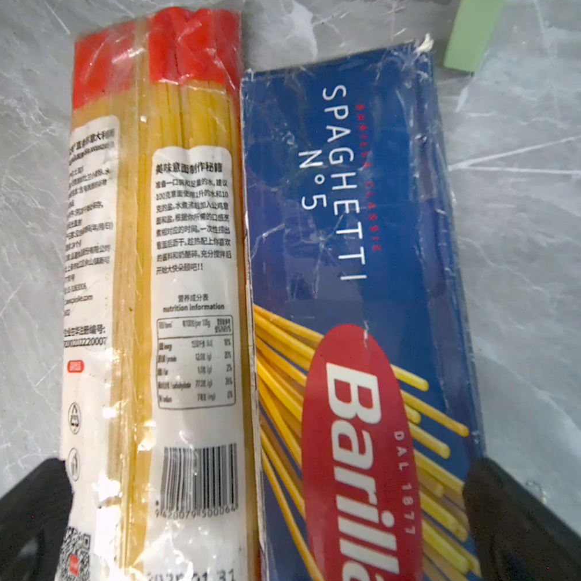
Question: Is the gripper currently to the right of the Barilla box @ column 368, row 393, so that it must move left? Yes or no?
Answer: no

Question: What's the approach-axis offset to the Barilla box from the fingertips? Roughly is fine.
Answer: about 1 inch

